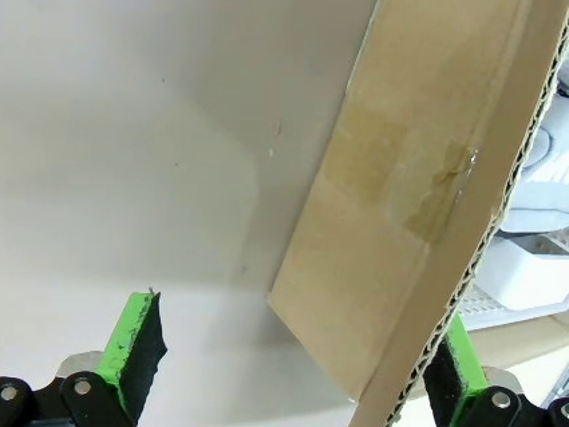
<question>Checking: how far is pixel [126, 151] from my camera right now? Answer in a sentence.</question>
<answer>That's 9.2 inches.</answer>
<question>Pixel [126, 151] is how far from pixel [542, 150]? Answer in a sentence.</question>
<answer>They're about 10.9 inches apart.</answer>
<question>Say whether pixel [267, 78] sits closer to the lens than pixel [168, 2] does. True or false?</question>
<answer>false</answer>
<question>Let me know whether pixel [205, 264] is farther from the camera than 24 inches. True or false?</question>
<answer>false</answer>
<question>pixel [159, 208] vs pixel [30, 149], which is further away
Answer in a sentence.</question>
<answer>Pixel [159, 208] is the more distant one.</answer>
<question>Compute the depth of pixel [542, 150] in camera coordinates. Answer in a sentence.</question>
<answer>That's 12.4 inches.</answer>
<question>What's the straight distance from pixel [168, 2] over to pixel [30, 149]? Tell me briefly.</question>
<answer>About 3.8 inches apart.</answer>
